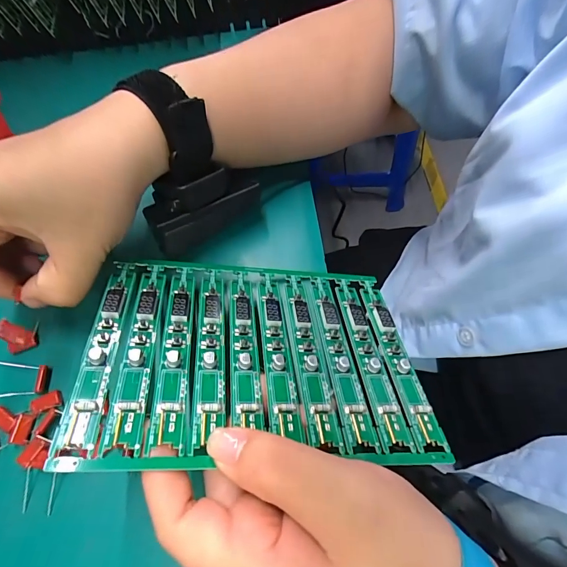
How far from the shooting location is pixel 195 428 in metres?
0.148

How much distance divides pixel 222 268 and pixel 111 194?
0.252ft

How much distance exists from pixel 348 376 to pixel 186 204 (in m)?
0.130

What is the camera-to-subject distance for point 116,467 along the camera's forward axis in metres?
0.131

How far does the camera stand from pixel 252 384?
0.169 m

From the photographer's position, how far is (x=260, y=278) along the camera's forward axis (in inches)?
8.85

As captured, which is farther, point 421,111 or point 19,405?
point 421,111

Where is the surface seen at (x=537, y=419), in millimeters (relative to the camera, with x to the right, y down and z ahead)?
(125, 67, 184)

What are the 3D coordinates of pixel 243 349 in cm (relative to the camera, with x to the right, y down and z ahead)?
(-2.1, 3.4, 18.2)

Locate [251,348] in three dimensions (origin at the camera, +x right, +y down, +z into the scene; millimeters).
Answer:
(-17, 34, 184)

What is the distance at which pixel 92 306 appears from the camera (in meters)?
0.233

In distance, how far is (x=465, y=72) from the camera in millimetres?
231

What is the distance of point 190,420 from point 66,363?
0.385 ft

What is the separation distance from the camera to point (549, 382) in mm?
183

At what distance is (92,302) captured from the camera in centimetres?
23.3

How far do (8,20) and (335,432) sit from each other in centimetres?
41.1

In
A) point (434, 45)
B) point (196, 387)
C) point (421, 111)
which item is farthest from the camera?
point (421, 111)

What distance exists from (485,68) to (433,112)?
4.3 cm

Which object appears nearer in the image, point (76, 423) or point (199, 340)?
point (76, 423)

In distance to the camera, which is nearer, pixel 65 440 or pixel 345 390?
pixel 65 440

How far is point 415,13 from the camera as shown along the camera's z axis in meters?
0.234

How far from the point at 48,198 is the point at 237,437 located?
133 mm

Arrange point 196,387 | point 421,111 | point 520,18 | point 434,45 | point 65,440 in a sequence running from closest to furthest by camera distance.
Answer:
1. point 65,440
2. point 196,387
3. point 520,18
4. point 434,45
5. point 421,111
